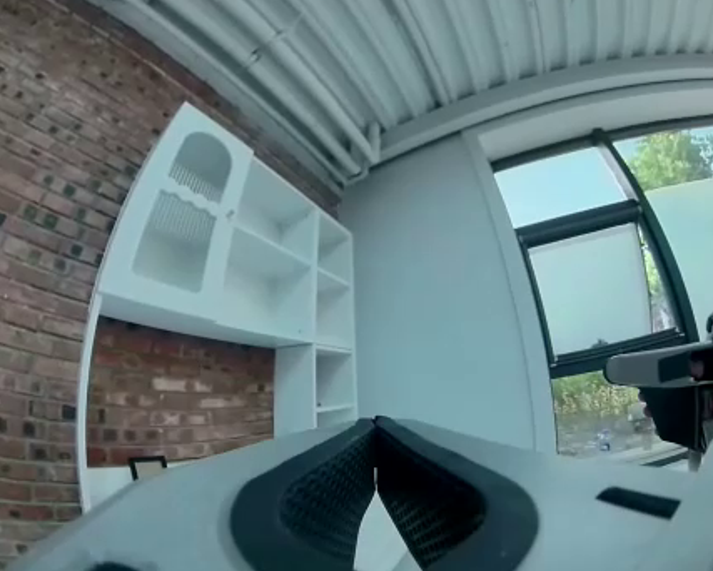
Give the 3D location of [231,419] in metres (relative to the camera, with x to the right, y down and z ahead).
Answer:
(-0.490, 0.520, 0.857)

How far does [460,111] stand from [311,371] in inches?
73.60

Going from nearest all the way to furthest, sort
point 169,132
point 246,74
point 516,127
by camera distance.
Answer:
point 169,132
point 246,74
point 516,127

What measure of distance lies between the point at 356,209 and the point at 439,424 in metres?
1.521

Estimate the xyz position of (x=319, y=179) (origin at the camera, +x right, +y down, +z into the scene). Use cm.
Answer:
(-27.7, -79.7, 181.6)

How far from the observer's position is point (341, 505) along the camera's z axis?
0.075 metres

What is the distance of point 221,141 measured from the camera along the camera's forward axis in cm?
72.9

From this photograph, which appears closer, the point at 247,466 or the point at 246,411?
the point at 247,466

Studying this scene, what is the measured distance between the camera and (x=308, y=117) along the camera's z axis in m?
1.287

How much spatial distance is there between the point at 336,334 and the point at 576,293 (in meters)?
1.425

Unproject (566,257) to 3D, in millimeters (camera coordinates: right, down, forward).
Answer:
(1307, -182, 1297)

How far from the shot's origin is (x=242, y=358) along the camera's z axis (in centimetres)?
98.2

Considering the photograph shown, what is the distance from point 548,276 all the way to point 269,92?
193.7 cm

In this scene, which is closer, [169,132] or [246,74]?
[169,132]

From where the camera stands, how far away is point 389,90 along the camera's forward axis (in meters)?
1.514

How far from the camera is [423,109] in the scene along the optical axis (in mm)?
1637

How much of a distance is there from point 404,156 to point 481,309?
4.227 ft

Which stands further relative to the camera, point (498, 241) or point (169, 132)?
point (498, 241)

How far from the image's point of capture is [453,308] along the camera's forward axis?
1.255 metres

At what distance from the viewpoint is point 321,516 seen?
0.214ft

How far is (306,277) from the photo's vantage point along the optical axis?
103.9 centimetres

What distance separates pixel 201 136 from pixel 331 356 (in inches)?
41.03

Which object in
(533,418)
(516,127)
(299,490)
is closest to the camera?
(299,490)
